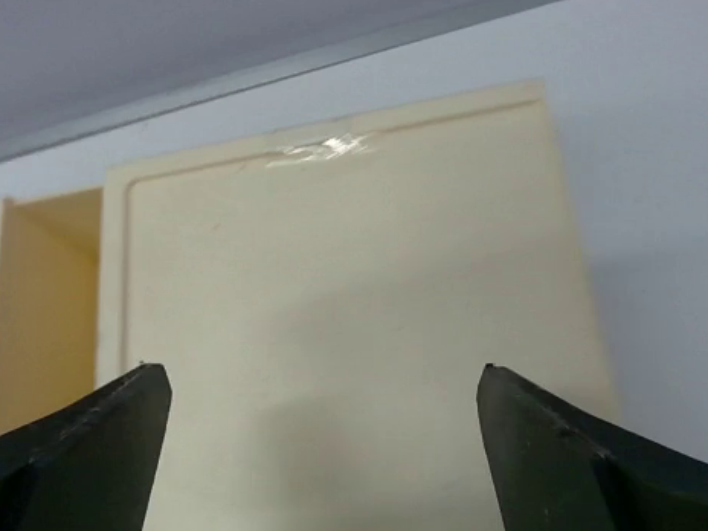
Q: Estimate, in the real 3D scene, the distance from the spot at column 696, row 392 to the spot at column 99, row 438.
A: Around 39.5 centimetres.
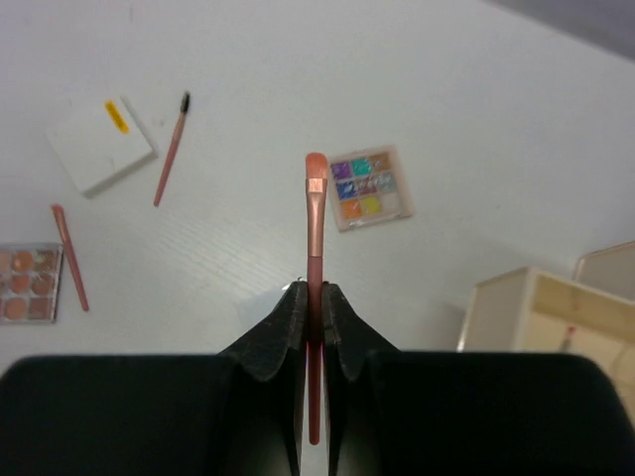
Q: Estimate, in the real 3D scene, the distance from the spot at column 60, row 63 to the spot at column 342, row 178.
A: Around 31.0 centimetres.
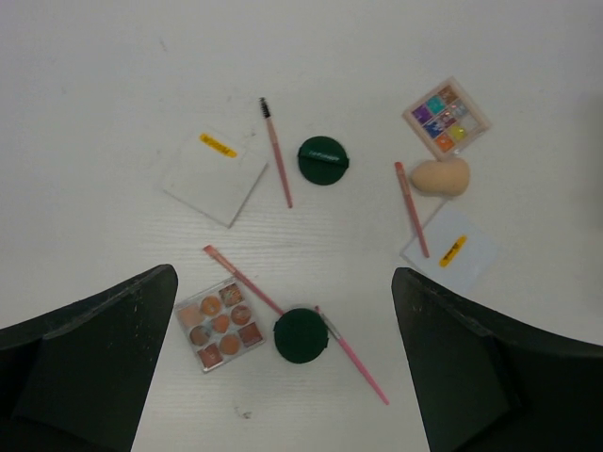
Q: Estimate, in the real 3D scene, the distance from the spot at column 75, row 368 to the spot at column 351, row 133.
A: Around 35.0 centimetres.
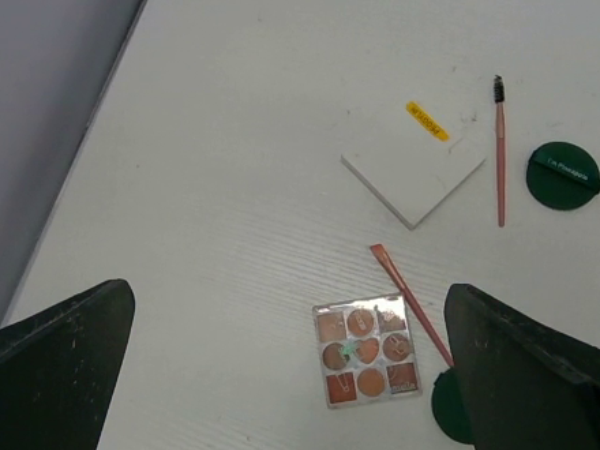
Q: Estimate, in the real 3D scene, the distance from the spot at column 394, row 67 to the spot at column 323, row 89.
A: Around 5.8 centimetres.
